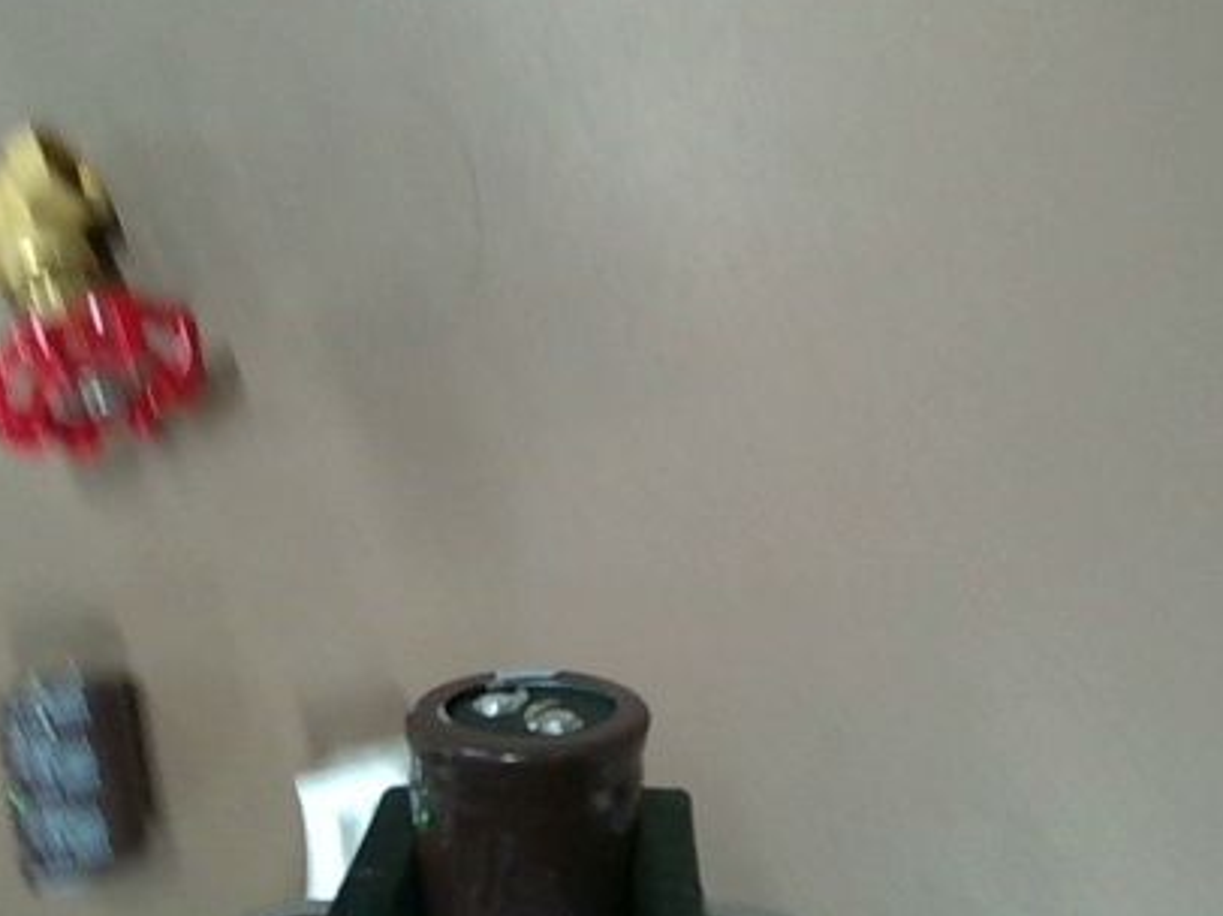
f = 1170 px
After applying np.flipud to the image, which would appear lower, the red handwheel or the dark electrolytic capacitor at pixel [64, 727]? the red handwheel
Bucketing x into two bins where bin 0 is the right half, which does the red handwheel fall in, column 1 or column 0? column 1
